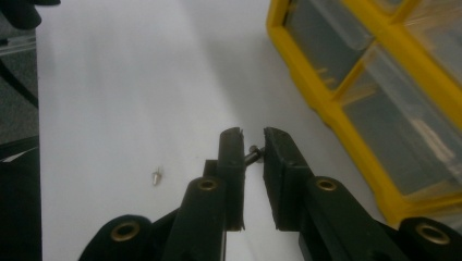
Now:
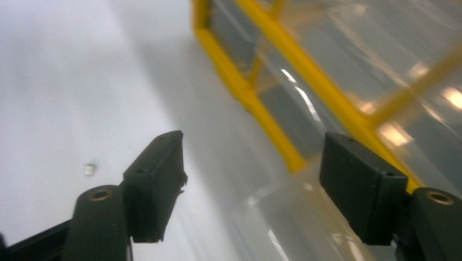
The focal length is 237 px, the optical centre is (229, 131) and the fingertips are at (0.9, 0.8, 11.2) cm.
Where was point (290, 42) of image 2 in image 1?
[416, 51]
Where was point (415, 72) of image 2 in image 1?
out of view
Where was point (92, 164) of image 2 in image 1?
[158, 173]
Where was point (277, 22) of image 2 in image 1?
[402, 26]
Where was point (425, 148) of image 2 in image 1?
out of view
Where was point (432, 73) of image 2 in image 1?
out of view
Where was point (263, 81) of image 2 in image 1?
[355, 91]
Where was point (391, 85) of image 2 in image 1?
out of view
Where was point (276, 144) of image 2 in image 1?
[360, 167]
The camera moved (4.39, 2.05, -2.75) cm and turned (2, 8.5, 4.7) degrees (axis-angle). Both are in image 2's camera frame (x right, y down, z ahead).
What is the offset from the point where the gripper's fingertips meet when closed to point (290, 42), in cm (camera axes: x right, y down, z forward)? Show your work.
Match in image 1: (416, 51)
Lens distortion: small
Without the rotation = (416, 51) rotated by (-2, -8.5, -4.7) degrees = (357, 55)
Parallax in x = 357 - 290 = 67 px
Pixels from centre = 357 - 229 = 128 px
Depth = (focal length * move right - pixels from centre * move ahead) / parallax = (237 * 4.39 - 128 * (-2.75)) / 67 = (1040.43 - (-352)) / 67 = 1392.43 / 67 = 20.8 cm
Right of the camera = (x - centre x) * depth / focal length = (290 - 229) * 20.8 / 237 = 5.4 cm
Down from the camera = (y - centre y) * depth / focal length = (42 - 131) * 20.8 / 237 = -7.8 cm
From the fingertips = (right, down, depth) - fingertips = (5.4, -7.8, 20.8) - (0.9, 0.8, 11.2) = (4.5, -8.6, 9.6) cm
If I closed now, would that point be between the fingertips? no
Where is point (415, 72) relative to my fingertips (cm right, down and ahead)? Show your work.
Match in image 1: out of view, so can't triangulate
Depth by eye ≈ 12.8 cm
Right of the camera = (x - centre x) * depth / focal length = (415 - 229) * 12.8 / 237 = 10.0 cm
Down from the camera = (y - centre y) * depth / focal length = (72 - 131) * 12.8 / 237 = -3.2 cm
From the fingertips = (right, down, depth) - fingertips = (10.0, -3.2, 12.8) - (0.9, 0.8, 11.2) = (9.1, -4.0, 1.6) cm
If I closed now, would that point be between the fingertips? no
